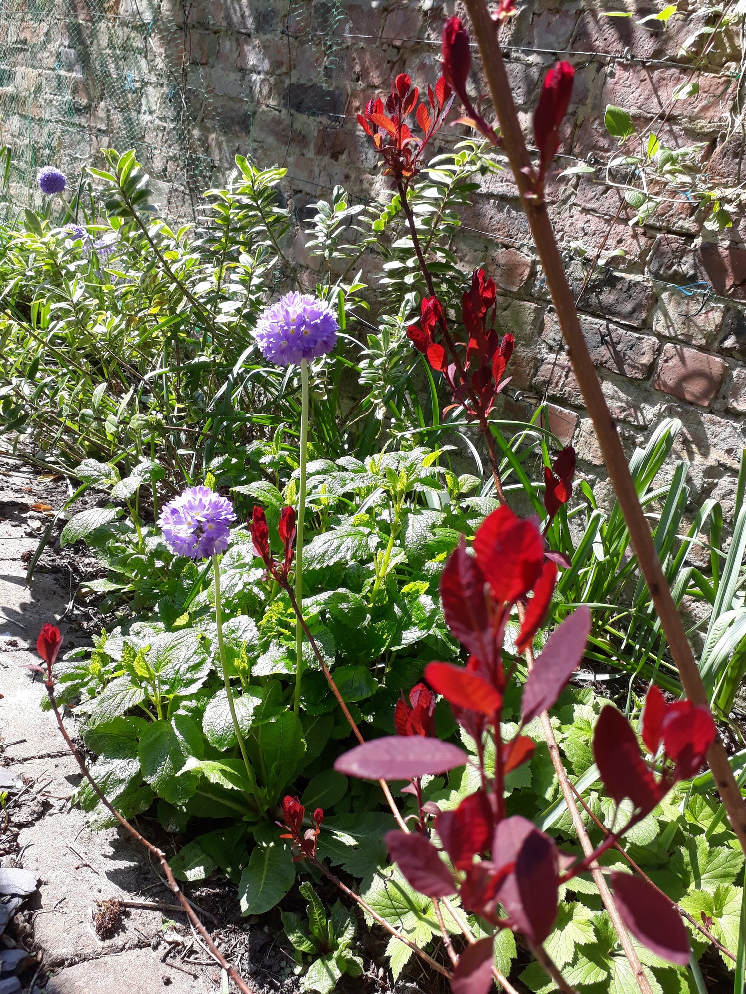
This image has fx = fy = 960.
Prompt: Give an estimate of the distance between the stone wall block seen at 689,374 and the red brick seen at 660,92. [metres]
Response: 0.45 metres

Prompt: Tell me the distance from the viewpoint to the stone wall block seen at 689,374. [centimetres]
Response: 158 centimetres

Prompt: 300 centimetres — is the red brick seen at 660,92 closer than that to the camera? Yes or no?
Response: yes

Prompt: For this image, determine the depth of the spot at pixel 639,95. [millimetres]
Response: 1566 millimetres

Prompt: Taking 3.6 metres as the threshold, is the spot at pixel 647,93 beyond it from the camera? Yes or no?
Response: no

